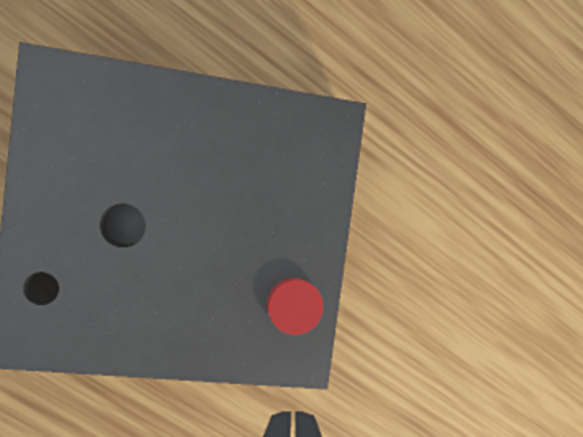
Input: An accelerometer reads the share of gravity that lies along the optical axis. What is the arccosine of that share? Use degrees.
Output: 11 degrees
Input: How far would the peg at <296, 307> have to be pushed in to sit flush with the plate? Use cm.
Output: 0.9 centimetres
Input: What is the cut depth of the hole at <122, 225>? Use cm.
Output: 2.5 centimetres
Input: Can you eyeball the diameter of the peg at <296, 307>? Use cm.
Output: 3.2 centimetres
